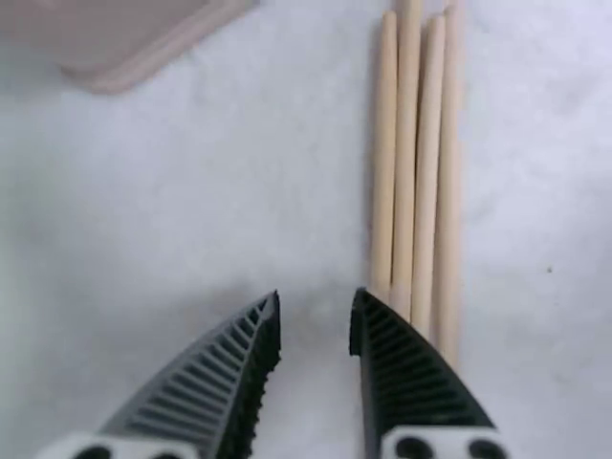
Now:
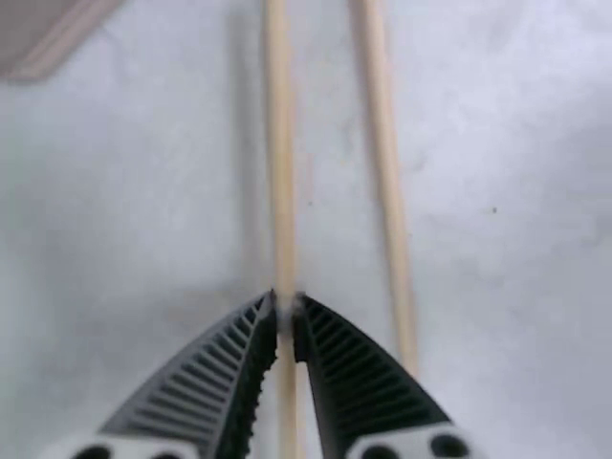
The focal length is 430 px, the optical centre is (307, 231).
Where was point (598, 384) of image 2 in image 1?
out of view
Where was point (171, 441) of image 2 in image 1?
on the gripper
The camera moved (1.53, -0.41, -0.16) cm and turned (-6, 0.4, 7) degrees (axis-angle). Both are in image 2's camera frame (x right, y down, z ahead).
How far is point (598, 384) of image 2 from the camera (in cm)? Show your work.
Same point in image 1: out of view, so can't triangulate
Depth ≈ 15.1 cm
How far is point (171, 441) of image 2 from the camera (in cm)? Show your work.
Same point in image 1: it moves with the camera, so can't triangulate
Depth ≈ 7.8 cm
